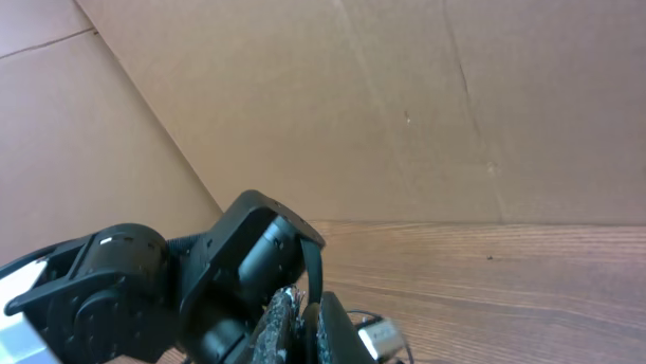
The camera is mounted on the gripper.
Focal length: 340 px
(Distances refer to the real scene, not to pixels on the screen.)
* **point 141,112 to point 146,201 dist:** 26.4 cm
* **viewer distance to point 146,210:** 100.0 cm
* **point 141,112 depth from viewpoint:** 99.6 cm
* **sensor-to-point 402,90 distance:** 53.3 cm
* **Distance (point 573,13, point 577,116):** 12.8 cm
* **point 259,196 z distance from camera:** 24.4 cm
